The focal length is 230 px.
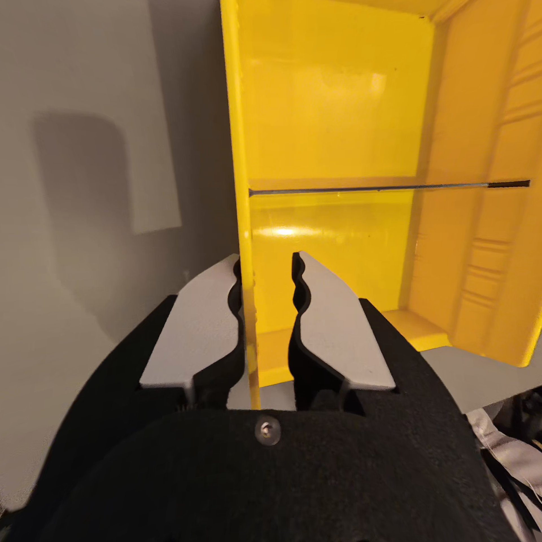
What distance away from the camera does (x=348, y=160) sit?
7.84 inches

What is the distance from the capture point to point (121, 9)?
0.459ft

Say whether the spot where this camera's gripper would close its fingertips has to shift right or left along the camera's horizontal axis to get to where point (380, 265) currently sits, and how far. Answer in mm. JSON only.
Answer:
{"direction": "right", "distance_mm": 116}

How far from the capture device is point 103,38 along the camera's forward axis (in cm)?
14.1

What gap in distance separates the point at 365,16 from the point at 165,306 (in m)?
0.25

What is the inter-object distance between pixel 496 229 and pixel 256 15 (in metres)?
0.24

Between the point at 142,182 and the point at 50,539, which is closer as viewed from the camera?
the point at 50,539

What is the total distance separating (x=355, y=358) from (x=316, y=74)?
0.21m

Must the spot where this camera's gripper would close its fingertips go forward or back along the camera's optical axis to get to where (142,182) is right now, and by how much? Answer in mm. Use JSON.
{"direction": "forward", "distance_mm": 24}

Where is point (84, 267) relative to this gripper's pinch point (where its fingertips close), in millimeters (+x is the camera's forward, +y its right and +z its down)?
(29, -141, 6)

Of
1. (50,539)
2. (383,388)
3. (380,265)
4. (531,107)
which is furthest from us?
(380,265)

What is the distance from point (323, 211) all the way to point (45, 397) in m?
0.29

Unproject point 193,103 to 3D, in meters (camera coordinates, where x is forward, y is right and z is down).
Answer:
(0.162, -0.055, -0.119)

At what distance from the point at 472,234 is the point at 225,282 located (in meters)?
0.22

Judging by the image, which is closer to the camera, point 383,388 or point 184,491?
point 184,491

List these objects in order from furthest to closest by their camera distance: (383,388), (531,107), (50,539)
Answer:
(531,107)
(383,388)
(50,539)

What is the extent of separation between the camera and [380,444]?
0.05m

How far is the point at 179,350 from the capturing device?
0.07 m

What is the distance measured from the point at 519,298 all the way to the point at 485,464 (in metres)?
0.36

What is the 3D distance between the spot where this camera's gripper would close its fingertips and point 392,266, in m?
0.16

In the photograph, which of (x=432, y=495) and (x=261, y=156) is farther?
(x=261, y=156)

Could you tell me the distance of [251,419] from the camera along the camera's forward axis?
5.1cm

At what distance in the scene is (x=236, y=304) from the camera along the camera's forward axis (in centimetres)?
10.5

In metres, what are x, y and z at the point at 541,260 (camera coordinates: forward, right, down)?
(0.158, 0.188, -0.008)

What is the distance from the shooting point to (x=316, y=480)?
43 millimetres

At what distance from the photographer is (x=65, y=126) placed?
0.15 m

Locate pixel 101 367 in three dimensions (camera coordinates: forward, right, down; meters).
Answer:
(0.065, -0.049, 0.028)
